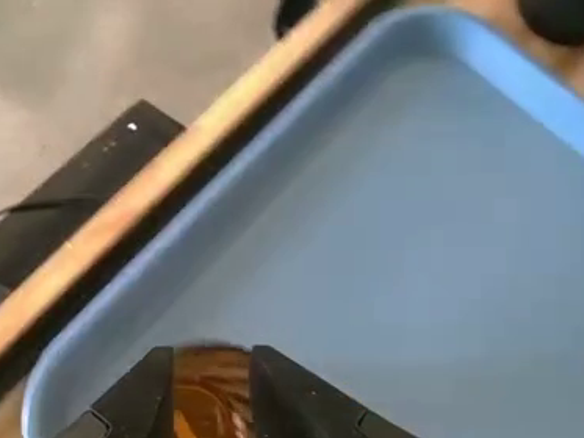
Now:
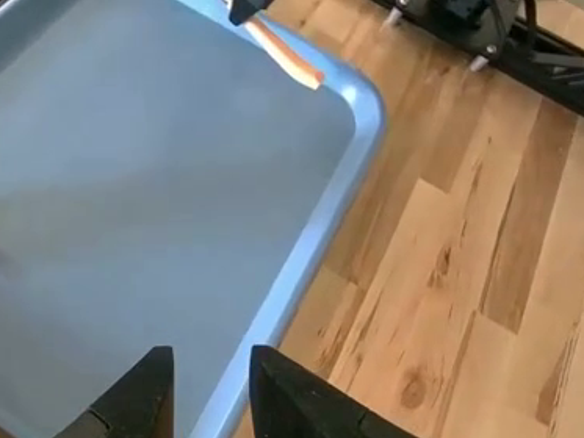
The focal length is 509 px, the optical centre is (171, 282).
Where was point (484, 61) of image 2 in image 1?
out of view
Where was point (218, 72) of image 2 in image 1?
[547, 212]
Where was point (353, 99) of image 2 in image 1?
out of view
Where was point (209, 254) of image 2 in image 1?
out of view
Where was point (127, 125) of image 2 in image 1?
[424, 284]
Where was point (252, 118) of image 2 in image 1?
out of view
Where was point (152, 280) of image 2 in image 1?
out of view
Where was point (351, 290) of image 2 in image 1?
out of view
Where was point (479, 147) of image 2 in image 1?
out of view
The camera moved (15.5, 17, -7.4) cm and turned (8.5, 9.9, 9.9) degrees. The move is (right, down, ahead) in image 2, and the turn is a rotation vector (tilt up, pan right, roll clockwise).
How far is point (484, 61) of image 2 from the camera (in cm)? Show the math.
Match in image 1: out of view, so can't triangulate
Depth: about 55.6 cm
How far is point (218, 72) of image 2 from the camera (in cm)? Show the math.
Match in image 1: (547, 212)
Lens distortion: small
With the camera's turn undone = (547, 212) rotated by (-8.5, -9.9, -9.9) degrees = (412, 242)
Disparity in x = 412 - 218 = 194 px
Pixels from centre = 412 - 171 = 241 px
Depth = (focal length * move right - pixels from centre * move ahead) / disparity = (509 * 15.5 - 241 * (-7.4)) / 194 = (7889.5 - (-1783.4)) / 194 = 9672.9 / 194 = 49.9 cm
